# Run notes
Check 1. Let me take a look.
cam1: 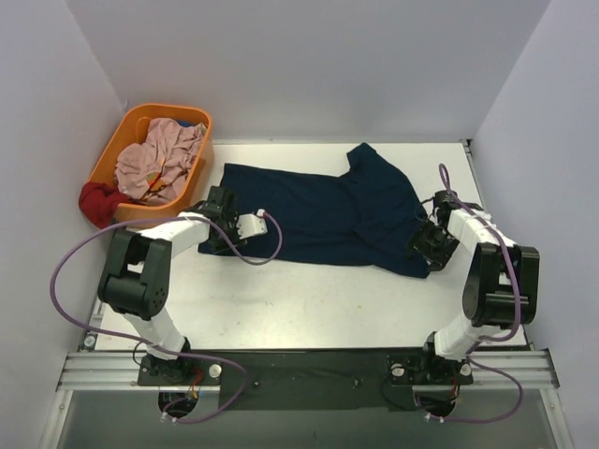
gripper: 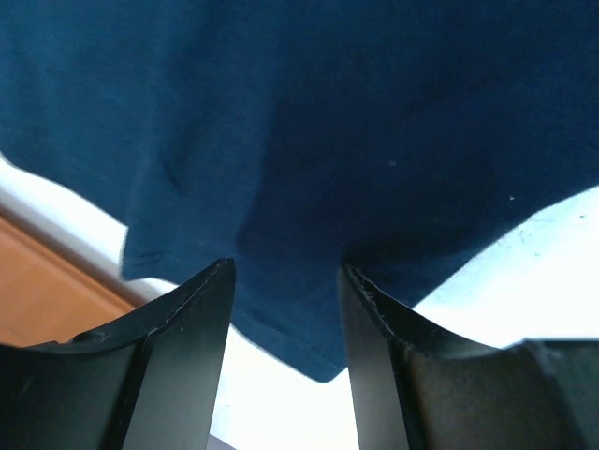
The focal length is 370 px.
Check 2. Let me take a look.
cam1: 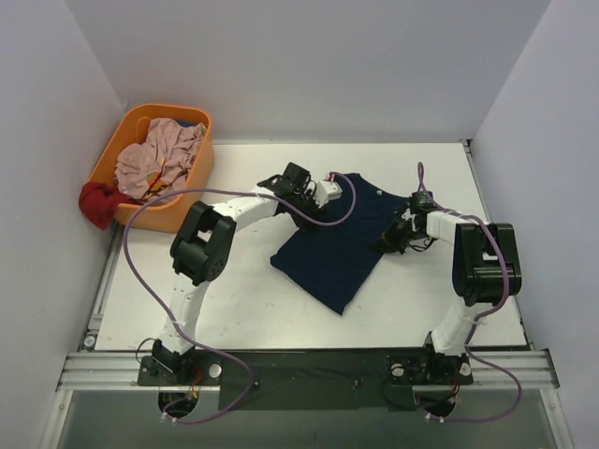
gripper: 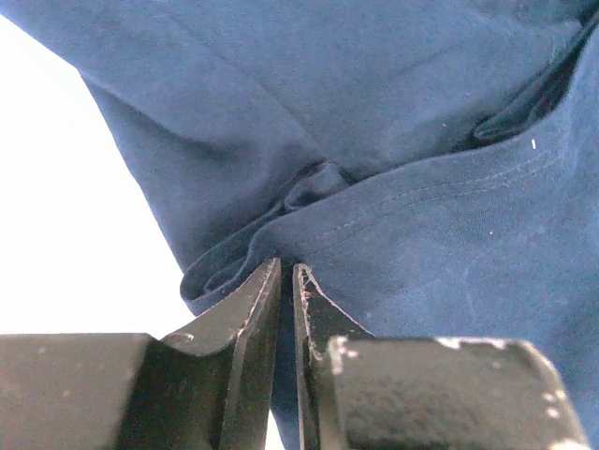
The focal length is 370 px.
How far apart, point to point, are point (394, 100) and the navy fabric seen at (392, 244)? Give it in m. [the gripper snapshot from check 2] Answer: 0.060 m
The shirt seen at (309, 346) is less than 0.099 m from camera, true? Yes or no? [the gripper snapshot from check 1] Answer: no
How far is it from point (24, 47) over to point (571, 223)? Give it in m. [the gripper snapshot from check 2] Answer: 0.244 m
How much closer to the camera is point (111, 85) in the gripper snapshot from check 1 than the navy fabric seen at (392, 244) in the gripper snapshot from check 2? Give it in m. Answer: 0.028 m
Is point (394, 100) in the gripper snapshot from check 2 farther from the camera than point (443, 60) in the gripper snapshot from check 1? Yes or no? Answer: yes
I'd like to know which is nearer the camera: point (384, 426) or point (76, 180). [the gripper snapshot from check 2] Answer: point (384, 426)
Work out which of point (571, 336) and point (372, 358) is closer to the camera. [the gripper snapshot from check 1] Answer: point (372, 358)
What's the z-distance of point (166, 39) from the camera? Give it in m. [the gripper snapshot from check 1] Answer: 0.107 m
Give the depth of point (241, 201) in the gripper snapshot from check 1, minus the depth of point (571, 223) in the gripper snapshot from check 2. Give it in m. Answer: -0.038 m
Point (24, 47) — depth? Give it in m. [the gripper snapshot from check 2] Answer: 0.135 m
